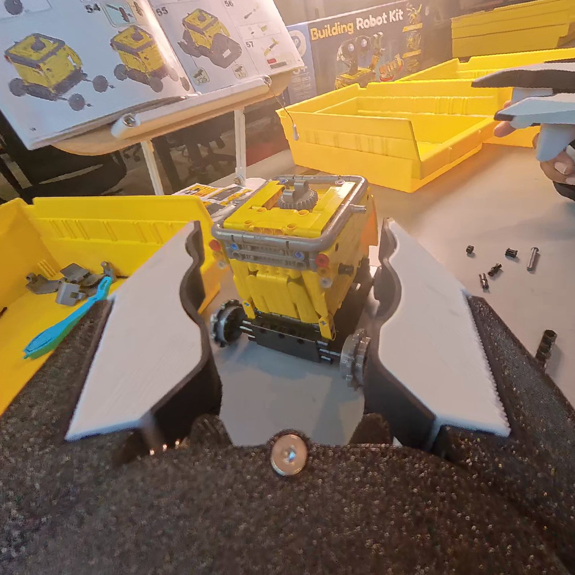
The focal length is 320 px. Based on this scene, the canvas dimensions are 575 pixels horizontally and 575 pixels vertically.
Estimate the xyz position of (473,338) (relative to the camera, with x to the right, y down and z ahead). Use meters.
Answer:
(0.046, 0.012, 0.078)

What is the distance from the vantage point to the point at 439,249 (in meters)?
0.322

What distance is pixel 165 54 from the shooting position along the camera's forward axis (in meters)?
0.329

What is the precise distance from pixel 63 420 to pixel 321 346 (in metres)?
0.178

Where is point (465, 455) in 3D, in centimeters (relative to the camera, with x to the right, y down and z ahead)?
(3.1, 2.9, 5.9)

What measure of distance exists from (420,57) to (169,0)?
547 millimetres

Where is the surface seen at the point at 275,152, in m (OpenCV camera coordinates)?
(-0.026, -0.319, 0.711)

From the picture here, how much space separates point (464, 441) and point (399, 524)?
0.021m

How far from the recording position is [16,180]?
1.802 meters

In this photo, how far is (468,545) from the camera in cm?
4.6

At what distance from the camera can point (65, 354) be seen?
7.8 cm

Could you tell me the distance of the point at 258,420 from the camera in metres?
0.227

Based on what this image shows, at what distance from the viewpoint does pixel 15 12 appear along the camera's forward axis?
271 millimetres

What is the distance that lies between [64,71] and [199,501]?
0.391 m

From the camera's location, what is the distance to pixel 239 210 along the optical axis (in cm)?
22.1

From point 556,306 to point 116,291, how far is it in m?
0.296

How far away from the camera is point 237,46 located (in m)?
0.381

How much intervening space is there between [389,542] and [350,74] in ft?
2.469
